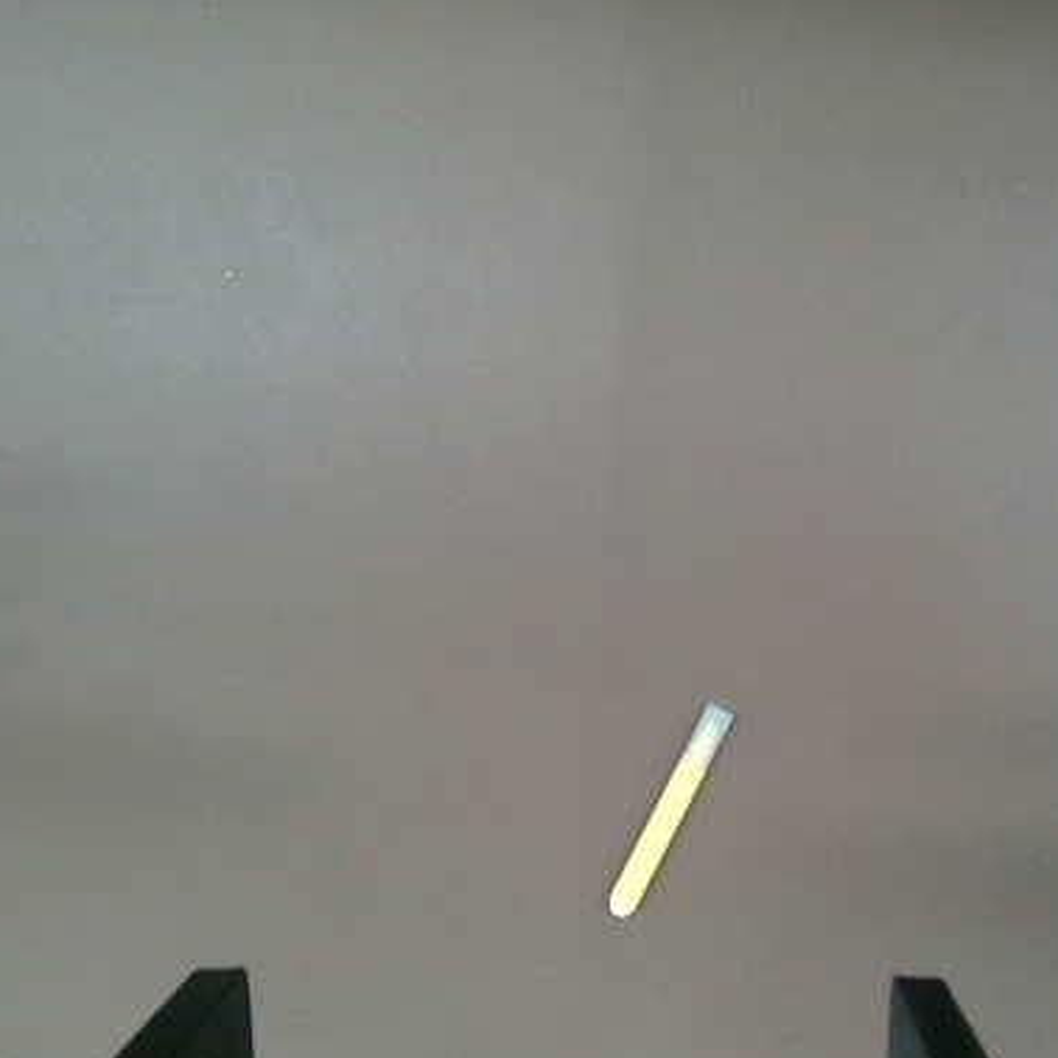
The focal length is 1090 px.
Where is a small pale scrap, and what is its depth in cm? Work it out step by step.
Pixel: (687, 776)
Edges: (616, 916), (721, 709)
Size in the image = sqrt((721 - 616)^2 + (916 - 709)^2) = 232 px
Real size: about 13.5 cm
Depth = focal length * real size / size in the image = 1090 * 13.5 / 232 = 63.4 cm
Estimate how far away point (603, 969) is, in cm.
62.5
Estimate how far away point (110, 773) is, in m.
0.624
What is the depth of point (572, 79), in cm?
55.7
